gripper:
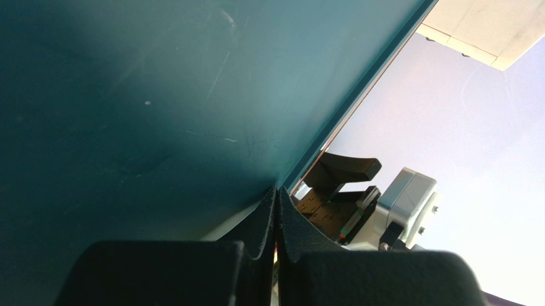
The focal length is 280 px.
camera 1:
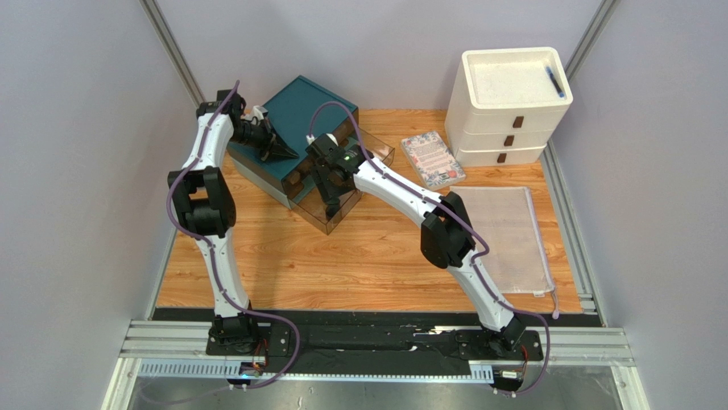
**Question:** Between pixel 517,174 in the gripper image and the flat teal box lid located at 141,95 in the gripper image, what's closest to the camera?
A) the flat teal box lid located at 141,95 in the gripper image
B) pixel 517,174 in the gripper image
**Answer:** A

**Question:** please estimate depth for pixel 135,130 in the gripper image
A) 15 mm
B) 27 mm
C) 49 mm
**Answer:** C

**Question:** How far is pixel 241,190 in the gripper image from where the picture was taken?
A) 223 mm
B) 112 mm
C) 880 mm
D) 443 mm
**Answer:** B

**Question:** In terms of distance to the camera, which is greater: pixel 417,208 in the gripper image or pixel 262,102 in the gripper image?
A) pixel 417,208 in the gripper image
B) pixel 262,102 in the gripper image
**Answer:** A

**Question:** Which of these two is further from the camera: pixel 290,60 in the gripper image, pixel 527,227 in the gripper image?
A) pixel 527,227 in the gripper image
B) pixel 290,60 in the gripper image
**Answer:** A

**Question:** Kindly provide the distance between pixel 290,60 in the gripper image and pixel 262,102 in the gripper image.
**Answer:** 15 mm.

